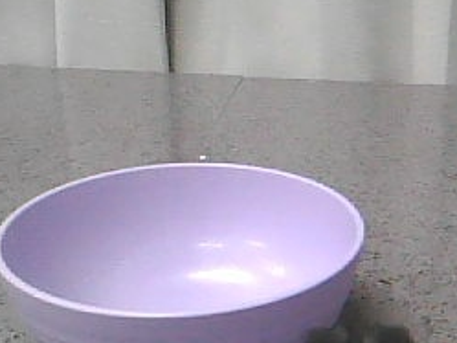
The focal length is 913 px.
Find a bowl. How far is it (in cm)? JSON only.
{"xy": [178, 278], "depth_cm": 38.3}
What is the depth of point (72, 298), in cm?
35.5
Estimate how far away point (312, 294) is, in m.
0.30
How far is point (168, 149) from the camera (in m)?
0.59
